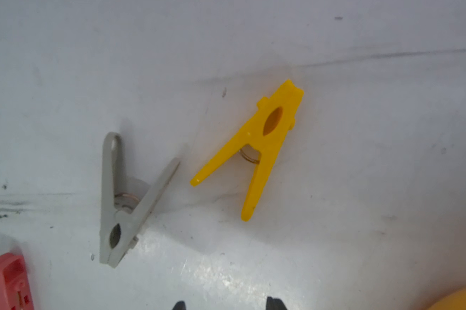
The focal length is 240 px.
1. If someone meant to list the red clothespin seen at (x=3, y=307) and the grey clothespin seen at (x=125, y=201) from right to left but mistakenly went left to right, which would they name first, the grey clothespin seen at (x=125, y=201) or the red clothespin seen at (x=3, y=307)?
The red clothespin
2. From the camera's view, which way should the red clothespin seen at (x=3, y=307) be slid if it is meant to get closer to the yellow clothespin seen at (x=261, y=146) sideways: left or right?
Right
3. If the image were spun a whole turn in its own plane, would the grey clothespin seen at (x=125, y=201) lie to the left or right of the yellow clothespin seen at (x=261, y=146)?
Left
